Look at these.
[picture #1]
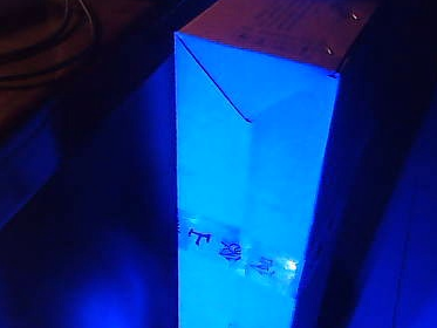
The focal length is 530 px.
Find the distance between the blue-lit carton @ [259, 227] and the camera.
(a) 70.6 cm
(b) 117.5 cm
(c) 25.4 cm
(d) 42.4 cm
d
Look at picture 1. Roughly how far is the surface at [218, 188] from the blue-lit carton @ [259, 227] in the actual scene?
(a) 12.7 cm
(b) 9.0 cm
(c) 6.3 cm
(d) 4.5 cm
d
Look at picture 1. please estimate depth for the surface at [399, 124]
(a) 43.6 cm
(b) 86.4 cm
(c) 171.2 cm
c
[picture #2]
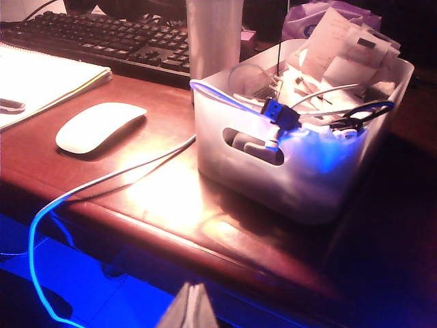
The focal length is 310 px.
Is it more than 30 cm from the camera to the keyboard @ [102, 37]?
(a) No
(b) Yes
b
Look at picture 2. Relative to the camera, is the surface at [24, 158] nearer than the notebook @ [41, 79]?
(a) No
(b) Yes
b
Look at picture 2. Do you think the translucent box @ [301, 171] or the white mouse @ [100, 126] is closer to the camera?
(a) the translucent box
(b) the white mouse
a
